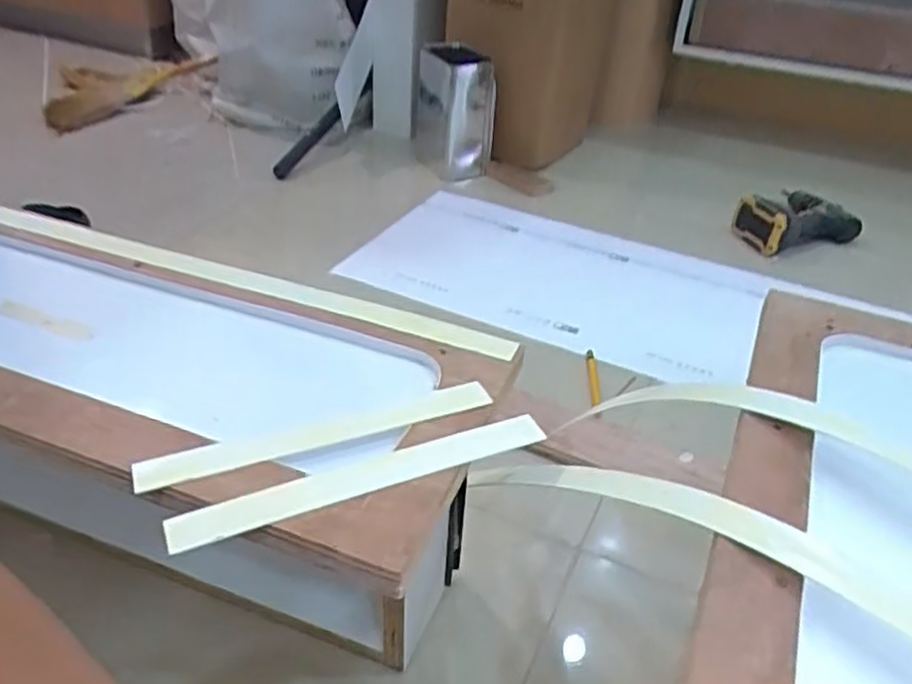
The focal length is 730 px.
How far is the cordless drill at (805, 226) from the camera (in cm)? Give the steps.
Endpoints: (732, 230), (861, 220)
Real size: about 23.5 cm
Size in the image = sqrt((861 - 732)^2 + (230 - 220)^2) = 129 px
Distance from the camera = focal length * real size / size in the image = 730 * 23.5 / 129 = 133.0 cm
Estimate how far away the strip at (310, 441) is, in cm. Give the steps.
Endpoints: (133, 479), (485, 391)
Real size: about 24.5 cm
Size in the image = sqrt((485 - 133)^2 + (479 - 391)^2) = 363 px
Distance from the camera = focal length * real size / size in the image = 730 * 24.5 / 363 = 49.3 cm
